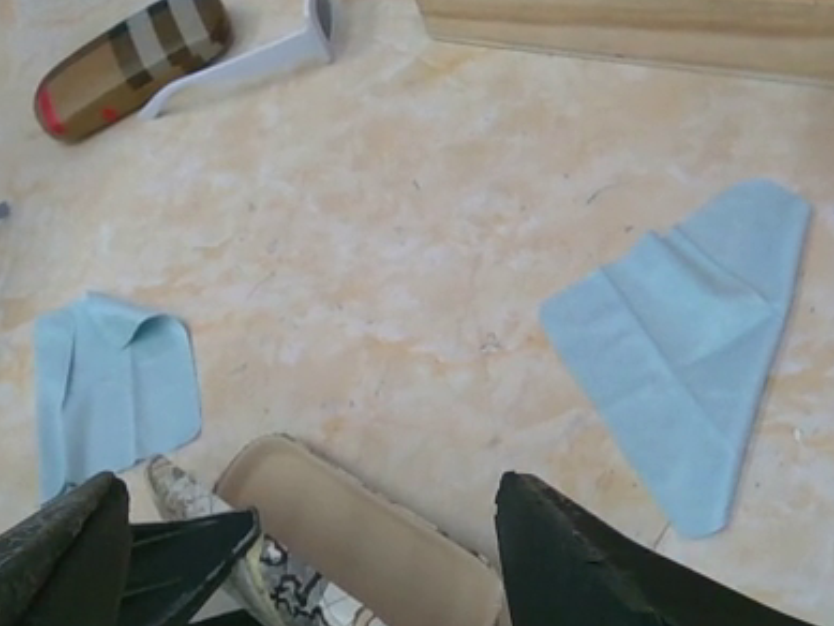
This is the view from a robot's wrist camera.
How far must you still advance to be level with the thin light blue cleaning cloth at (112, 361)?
That'd be 25 cm.
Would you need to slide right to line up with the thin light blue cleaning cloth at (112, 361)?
No.
